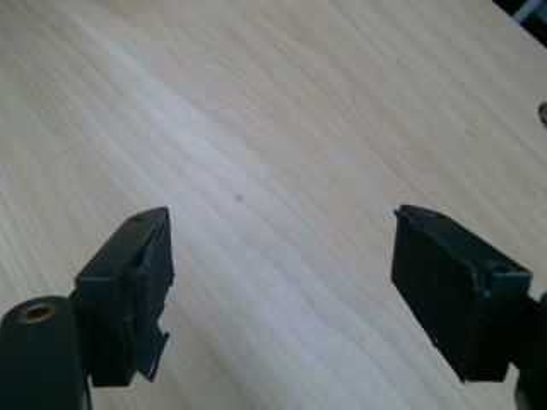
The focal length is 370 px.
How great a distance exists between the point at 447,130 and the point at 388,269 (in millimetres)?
128

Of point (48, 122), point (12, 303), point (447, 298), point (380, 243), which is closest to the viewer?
point (447, 298)

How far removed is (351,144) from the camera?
0.24 metres

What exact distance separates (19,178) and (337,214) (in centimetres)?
16.0

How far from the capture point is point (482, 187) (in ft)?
0.85

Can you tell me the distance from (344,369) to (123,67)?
0.652ft

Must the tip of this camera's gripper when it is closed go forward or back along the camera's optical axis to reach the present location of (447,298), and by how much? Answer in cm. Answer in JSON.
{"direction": "back", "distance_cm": 3.4}

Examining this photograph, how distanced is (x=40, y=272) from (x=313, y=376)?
0.414 ft

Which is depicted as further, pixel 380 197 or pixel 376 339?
pixel 380 197

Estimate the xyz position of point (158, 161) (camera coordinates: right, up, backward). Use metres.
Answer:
(-0.060, 0.023, -0.189)

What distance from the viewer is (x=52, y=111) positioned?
0.18m

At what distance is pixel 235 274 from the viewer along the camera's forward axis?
0.18 m

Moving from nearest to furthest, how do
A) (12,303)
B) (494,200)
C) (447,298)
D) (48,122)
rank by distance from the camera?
(447,298) → (12,303) → (48,122) → (494,200)

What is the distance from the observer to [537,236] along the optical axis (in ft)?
0.83

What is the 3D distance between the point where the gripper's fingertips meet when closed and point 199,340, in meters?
0.08

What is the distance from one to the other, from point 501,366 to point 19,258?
6.62 inches

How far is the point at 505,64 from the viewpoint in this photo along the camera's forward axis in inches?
13.40

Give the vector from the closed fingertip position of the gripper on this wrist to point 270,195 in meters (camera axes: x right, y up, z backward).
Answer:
(-0.004, 0.012, -0.089)

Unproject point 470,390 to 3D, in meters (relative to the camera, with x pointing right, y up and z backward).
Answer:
(0.097, -0.092, -0.188)

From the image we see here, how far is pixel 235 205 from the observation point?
0.19m

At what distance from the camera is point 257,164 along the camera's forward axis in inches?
8.19

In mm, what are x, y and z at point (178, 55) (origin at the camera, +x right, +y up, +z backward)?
(-59, 93, -226)

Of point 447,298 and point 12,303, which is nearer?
point 447,298

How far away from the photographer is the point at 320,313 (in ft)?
0.59

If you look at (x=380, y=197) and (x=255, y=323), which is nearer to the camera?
(x=255, y=323)

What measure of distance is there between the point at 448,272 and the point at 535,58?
1.262 ft

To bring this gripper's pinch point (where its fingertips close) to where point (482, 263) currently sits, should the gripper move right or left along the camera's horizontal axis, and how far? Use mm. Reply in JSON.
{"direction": "right", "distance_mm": 36}
